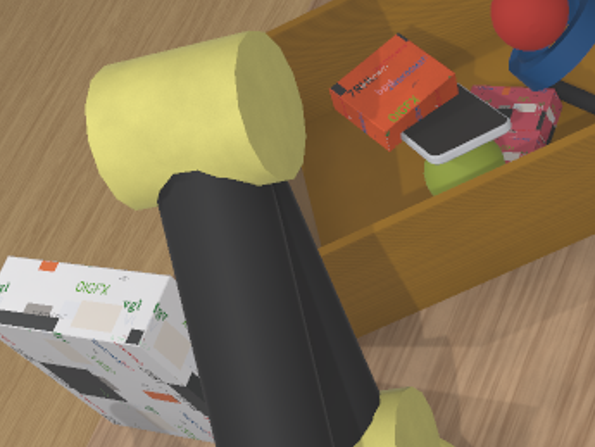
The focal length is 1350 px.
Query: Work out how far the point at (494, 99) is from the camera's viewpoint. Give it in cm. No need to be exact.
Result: about 118 cm
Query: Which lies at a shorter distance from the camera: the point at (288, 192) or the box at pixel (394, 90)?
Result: the point at (288, 192)
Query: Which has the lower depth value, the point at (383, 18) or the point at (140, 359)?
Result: the point at (140, 359)
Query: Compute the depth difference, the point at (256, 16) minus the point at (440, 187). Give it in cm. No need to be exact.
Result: about 143 cm
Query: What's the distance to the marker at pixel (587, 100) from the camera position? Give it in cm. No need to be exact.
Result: about 114 cm
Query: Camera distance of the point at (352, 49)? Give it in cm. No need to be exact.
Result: about 123 cm
